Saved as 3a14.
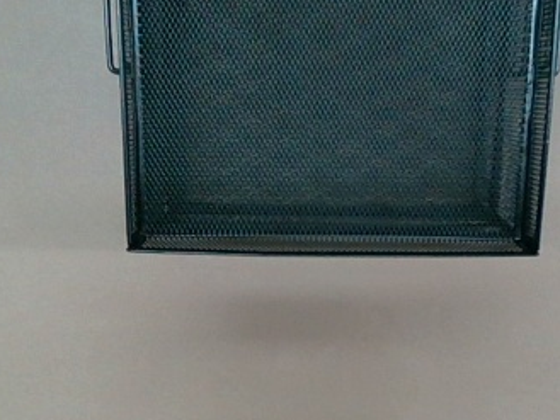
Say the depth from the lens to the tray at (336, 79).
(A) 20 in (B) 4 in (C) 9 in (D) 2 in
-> A
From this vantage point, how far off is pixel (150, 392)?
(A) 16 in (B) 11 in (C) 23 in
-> C
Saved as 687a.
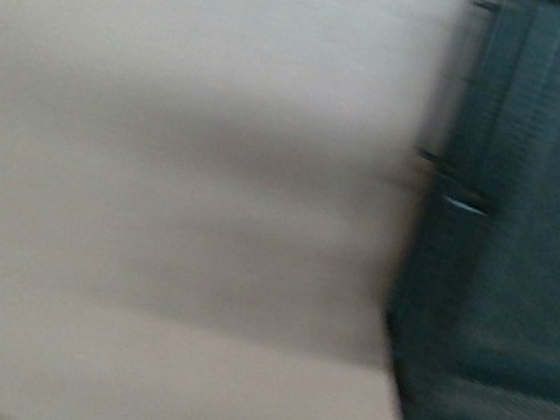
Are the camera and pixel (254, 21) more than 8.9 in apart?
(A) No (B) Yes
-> B
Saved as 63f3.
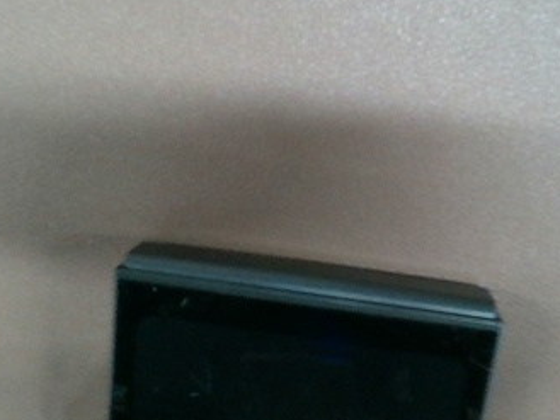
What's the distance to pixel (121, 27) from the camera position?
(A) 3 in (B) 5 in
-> B
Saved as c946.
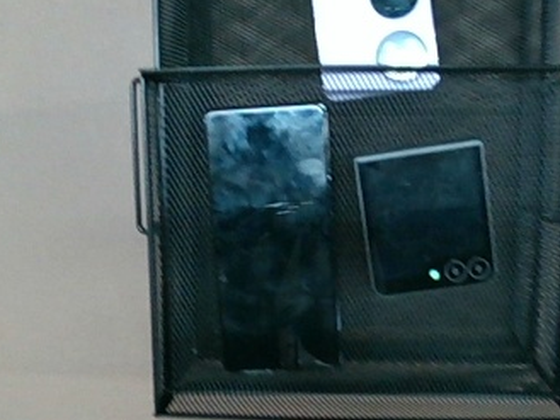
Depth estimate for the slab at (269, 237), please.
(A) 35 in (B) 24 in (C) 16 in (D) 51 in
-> C
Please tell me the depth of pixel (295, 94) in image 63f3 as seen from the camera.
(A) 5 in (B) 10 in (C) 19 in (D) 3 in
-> A
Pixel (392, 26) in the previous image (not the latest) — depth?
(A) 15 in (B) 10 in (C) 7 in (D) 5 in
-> D
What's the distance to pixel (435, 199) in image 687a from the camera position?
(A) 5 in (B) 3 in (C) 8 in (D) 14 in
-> D
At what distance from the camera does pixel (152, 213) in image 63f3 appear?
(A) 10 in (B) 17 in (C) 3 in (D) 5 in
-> D
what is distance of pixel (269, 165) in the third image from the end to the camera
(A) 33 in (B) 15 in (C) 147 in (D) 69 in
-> B
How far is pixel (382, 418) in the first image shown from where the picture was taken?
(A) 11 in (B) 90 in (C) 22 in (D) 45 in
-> C
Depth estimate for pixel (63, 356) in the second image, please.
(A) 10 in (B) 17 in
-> B
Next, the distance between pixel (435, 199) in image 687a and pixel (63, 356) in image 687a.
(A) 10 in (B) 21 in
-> A
